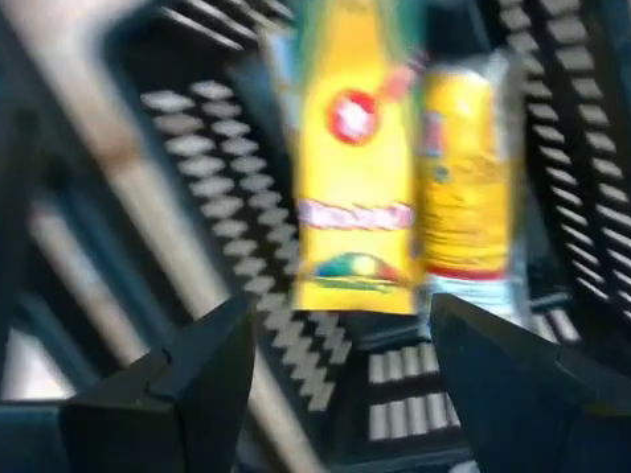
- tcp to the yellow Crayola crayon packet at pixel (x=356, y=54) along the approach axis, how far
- 31 mm
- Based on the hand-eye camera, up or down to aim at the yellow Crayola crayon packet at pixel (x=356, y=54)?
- Up
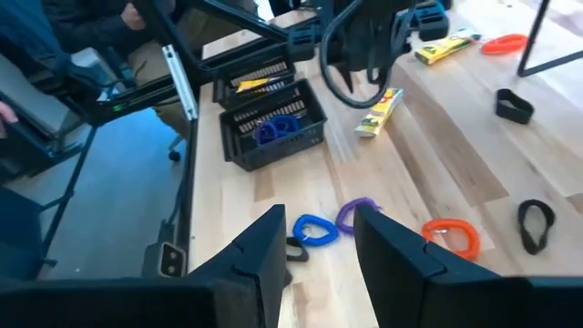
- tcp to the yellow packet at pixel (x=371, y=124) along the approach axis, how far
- 316 mm
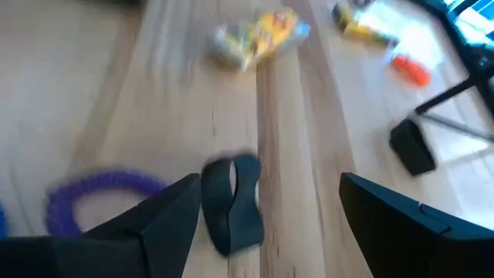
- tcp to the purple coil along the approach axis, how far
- 12 mm
